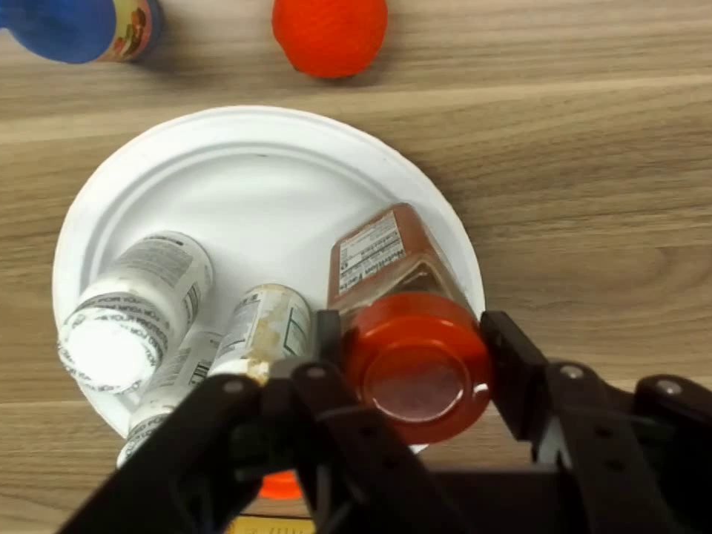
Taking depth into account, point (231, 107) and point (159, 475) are 178 mm apart.
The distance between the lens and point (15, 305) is 290 mm.
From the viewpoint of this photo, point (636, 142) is 259 mm away.
